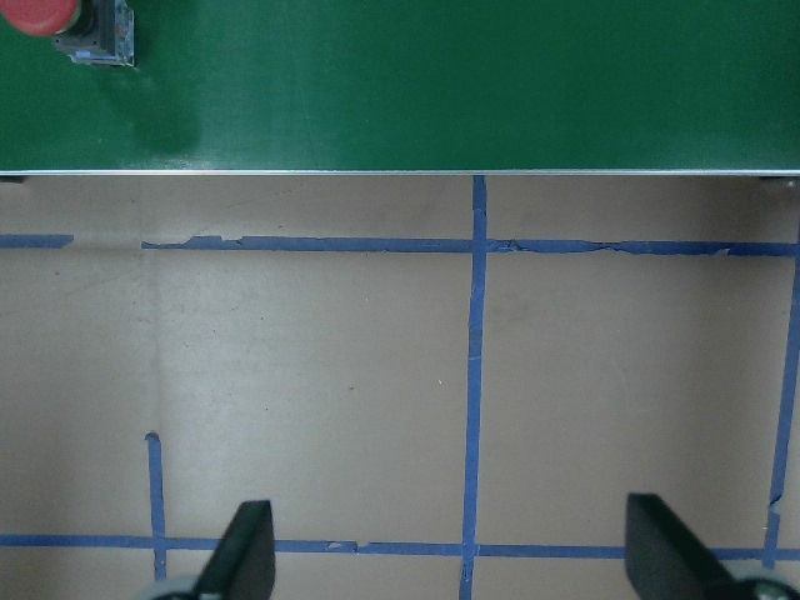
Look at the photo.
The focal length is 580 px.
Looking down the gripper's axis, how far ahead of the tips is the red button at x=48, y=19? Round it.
5 inches
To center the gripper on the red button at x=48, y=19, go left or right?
Left
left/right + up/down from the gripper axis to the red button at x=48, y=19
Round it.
Left: 7 inches and up: 7 inches
